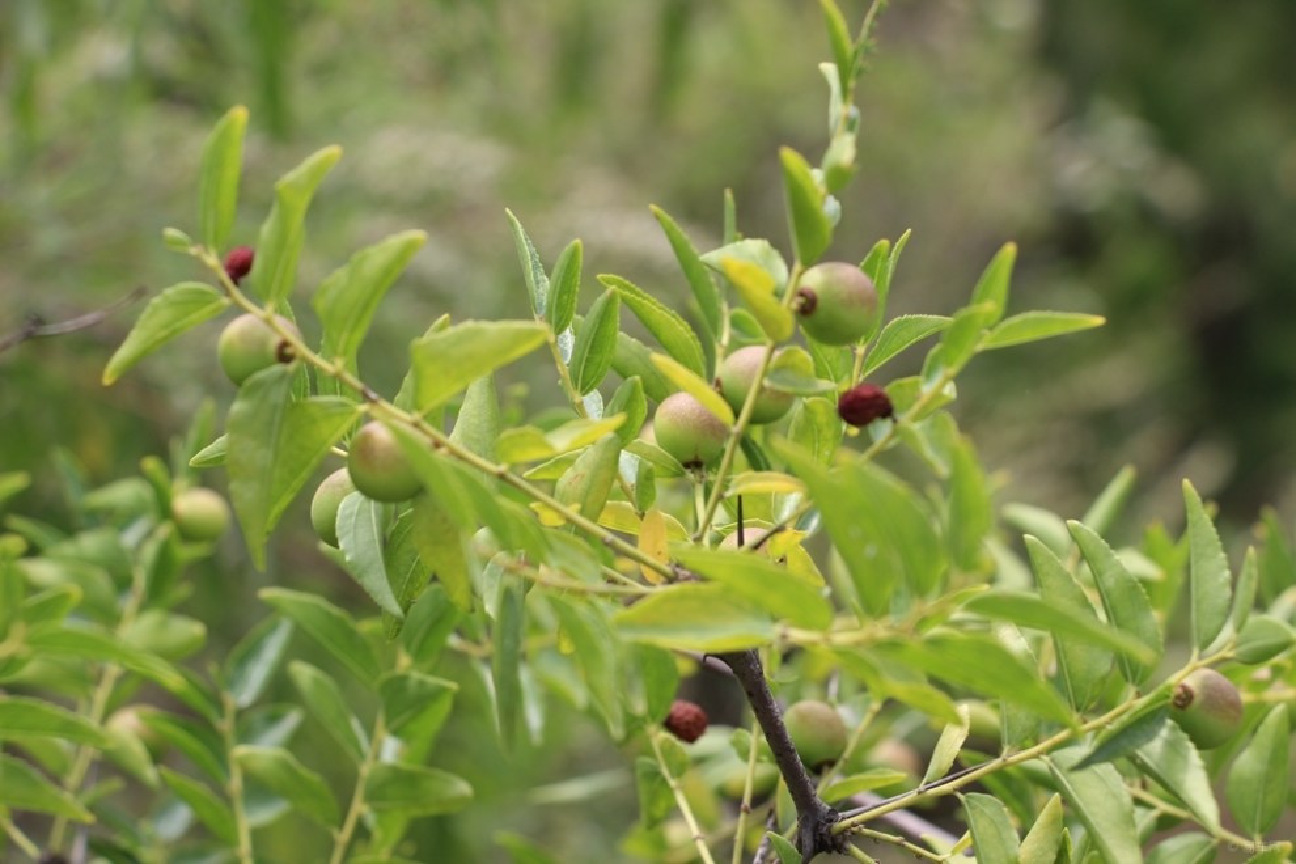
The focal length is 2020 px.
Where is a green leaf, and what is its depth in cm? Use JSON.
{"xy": [276, 449], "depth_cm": 43.6}
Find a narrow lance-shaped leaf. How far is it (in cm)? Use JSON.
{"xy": [1206, 572], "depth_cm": 51.7}
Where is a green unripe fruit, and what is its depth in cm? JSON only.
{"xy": [837, 303], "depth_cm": 44.4}
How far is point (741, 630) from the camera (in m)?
0.405
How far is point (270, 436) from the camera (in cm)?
43.5
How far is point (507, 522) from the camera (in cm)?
42.9
